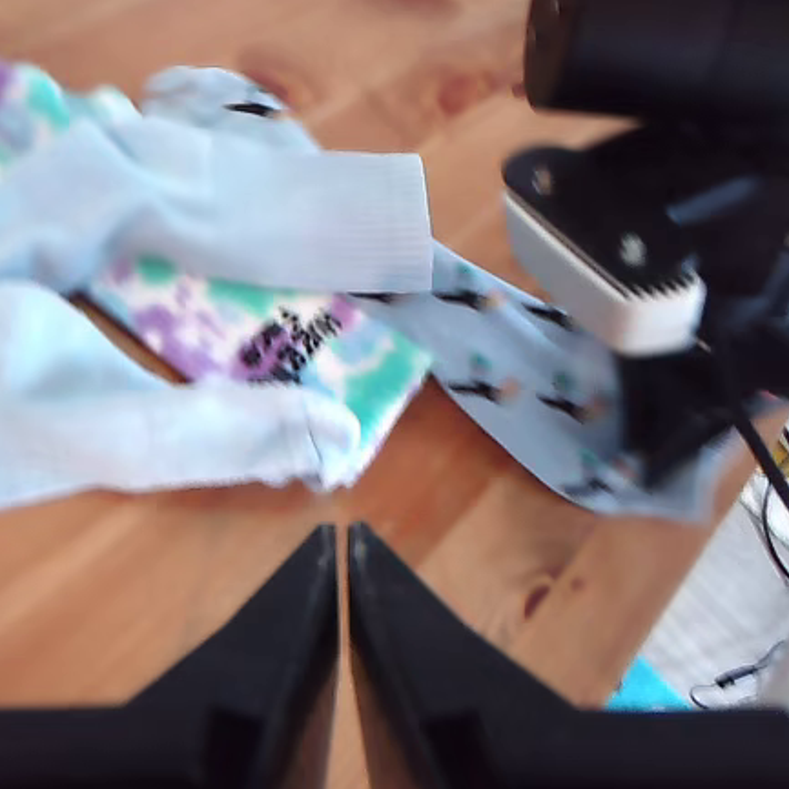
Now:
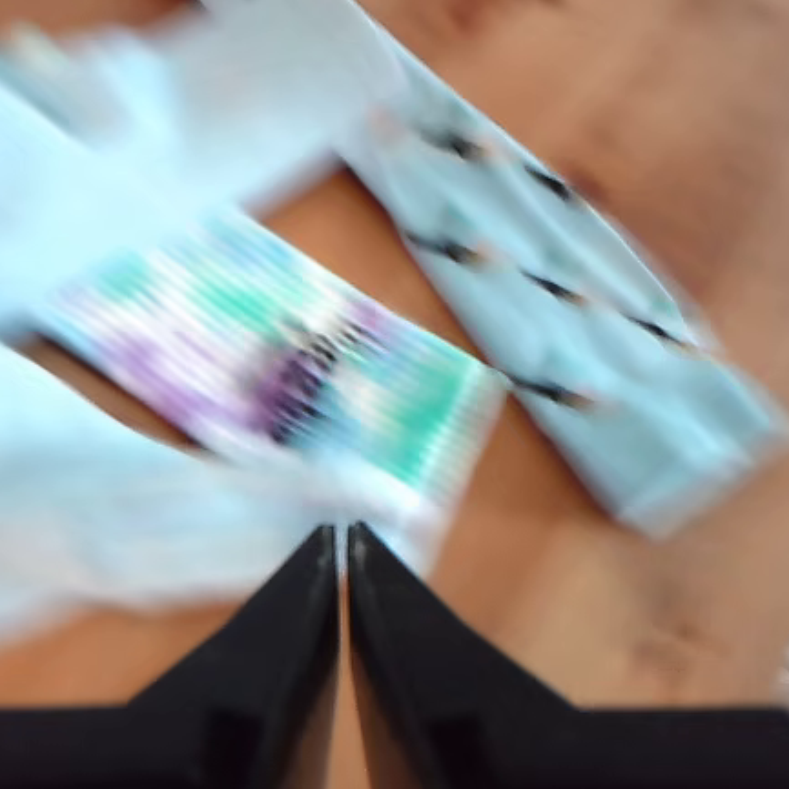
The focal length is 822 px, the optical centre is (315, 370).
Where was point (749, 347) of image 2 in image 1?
hidden
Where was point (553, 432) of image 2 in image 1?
[479, 418]
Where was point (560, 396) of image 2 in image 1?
[488, 390]
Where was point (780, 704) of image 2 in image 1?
[640, 650]
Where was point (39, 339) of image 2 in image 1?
[85, 298]
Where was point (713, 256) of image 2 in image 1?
hidden
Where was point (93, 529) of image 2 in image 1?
[117, 433]
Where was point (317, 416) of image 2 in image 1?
[294, 379]
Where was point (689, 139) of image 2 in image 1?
hidden
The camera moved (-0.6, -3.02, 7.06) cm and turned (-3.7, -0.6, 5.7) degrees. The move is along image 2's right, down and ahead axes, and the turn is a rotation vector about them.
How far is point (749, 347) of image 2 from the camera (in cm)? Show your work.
Same point in image 1: hidden, so can't triangulate
Depth: about 32.2 cm
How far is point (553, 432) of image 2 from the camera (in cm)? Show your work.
Same point in image 1: (479, 418)
Lens distortion: small
Without the rotation = (479, 418) rotated by (3.7, 0.6, -5.7) degrees = (489, 348)
Disparity in y = 348 - 432 = -84 px
Pixels from centre = 348 - 370 = -22 px
Depth = (focal length * move down - pixels from centre * move ahead) / disparity = (822 * (-3.02) - (-22) * 7.06) / (-84) = (-2482.44 - (-155.32)) / (-84) = -2327.12 / (-84) = 27.7 cm
